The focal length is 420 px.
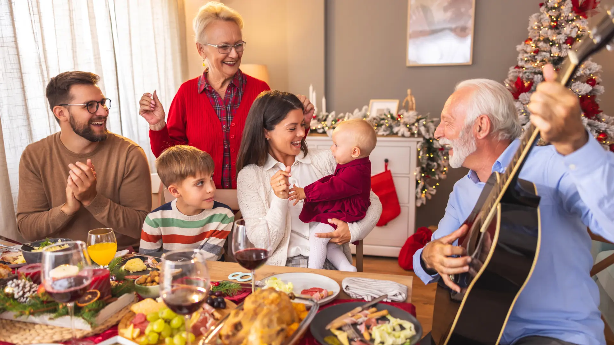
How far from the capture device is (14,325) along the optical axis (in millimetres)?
1098

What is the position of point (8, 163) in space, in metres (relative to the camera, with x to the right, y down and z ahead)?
(-1.70, -0.05, 2.41)

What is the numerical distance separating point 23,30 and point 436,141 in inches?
128

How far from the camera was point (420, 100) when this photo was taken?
4.61 meters

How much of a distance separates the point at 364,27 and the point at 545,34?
177 cm

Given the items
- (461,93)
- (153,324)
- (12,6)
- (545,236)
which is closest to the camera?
(153,324)

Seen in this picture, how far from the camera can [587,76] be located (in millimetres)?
3652

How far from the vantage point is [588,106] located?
11.9ft

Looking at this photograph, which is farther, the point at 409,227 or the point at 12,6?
the point at 409,227

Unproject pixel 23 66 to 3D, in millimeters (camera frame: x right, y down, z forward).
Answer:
(-1652, -619, 2461)

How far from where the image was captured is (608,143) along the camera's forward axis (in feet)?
11.9

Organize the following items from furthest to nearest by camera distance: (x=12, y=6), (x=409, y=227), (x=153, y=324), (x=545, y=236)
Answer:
(x=409, y=227)
(x=12, y=6)
(x=545, y=236)
(x=153, y=324)

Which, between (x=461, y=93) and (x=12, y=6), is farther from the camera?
(x=12, y=6)

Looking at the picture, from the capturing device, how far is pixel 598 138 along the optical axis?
3641 millimetres

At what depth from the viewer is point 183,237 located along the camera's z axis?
1869 mm

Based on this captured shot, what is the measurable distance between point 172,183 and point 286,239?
0.58 meters

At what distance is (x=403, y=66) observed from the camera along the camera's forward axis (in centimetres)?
460

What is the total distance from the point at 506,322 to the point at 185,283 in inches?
31.7

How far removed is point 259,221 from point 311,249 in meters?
0.91

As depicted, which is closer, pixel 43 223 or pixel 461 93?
pixel 461 93

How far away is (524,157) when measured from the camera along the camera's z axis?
37.0 inches

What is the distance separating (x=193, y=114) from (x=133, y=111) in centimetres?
131

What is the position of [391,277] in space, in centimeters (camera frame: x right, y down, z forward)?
(28, 35, 140)
